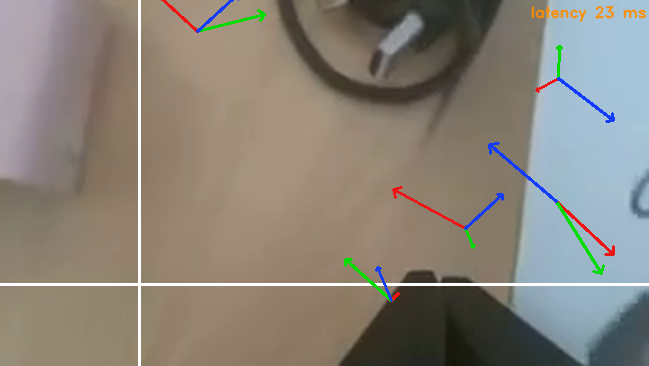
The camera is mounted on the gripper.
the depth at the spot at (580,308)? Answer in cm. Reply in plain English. The distance from the camera to the spot at (580,308) comes out to 10.9 cm.
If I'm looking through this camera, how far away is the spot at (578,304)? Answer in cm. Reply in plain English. The z-distance from the camera to the spot at (578,304) is 10.9 cm.
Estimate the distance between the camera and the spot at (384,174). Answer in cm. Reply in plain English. The camera sees the spot at (384,174) at a depth of 17.4 cm.
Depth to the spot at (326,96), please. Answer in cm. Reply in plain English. The spot at (326,96) sits 17.6 cm from the camera.
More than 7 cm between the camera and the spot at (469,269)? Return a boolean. true
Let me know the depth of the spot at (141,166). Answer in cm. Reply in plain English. The distance from the camera to the spot at (141,166) comes out to 17.2 cm.
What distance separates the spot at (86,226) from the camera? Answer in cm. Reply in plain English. Judging by eye, the spot at (86,226) is 17.0 cm from the camera.
